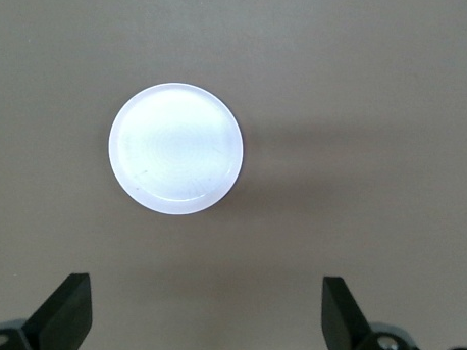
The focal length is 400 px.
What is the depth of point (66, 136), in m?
0.55
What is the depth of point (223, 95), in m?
0.54
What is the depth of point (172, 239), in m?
0.58
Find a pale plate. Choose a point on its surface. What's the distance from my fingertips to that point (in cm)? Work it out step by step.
Where the fingertips would meet: at (209, 286), depth ≈ 16.4 cm
Pale plate: at (174, 149), depth ≈ 55.2 cm
Ahead = object depth - fingertip depth = 55.2 - 16.4 = 38.8 cm
Right of the fingertips ≈ -7.4 cm
Down from the fingertips ≈ -5.0 cm
Total distance = √(ahead² + right² + down²) = √(38.8² + (-7.4)² + (-5.0)²) = 39.8 cm
